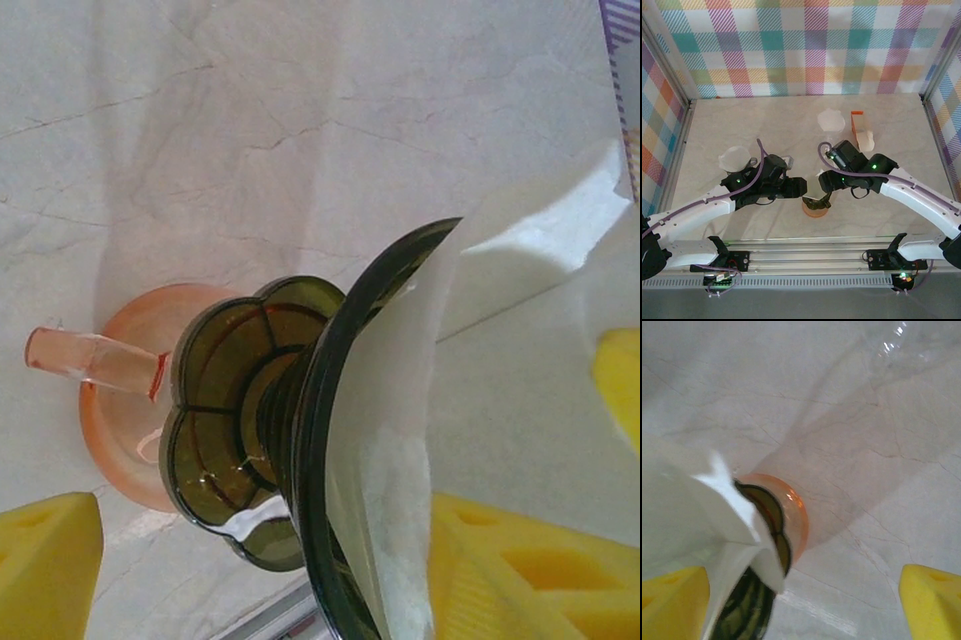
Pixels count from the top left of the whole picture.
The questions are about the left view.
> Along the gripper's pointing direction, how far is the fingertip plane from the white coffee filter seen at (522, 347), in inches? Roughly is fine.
2 in
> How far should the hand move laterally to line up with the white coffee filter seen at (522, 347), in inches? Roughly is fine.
3 in right
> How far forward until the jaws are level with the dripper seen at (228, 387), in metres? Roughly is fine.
0.07 m
